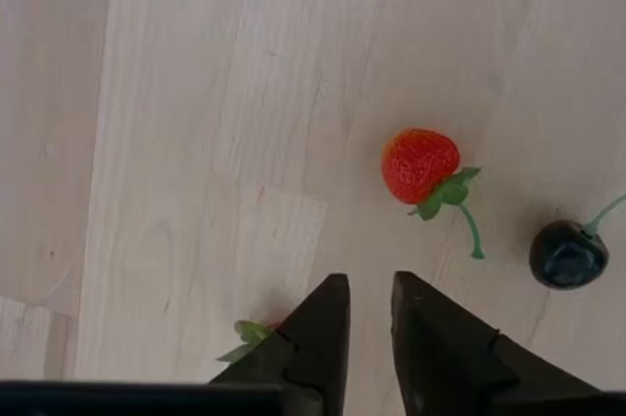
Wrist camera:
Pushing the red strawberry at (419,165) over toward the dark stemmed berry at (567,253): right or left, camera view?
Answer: right
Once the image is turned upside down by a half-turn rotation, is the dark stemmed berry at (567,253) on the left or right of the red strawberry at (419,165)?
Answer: left
